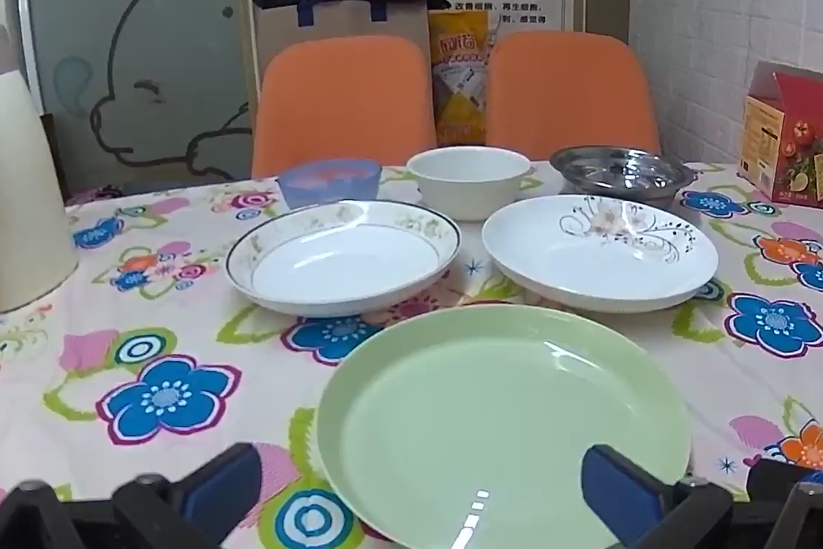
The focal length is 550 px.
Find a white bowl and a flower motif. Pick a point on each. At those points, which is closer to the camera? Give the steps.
White bowl: at (468, 183), depth ≈ 44.9 cm
Flower motif: at (180, 395), depth ≈ 29.7 cm
Comparison: 29.7 < 44.9
Closer: flower motif
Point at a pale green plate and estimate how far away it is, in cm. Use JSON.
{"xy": [456, 428], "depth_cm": 27.1}
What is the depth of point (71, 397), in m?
0.29
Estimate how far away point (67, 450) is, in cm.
25.2
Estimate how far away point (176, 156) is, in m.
1.50
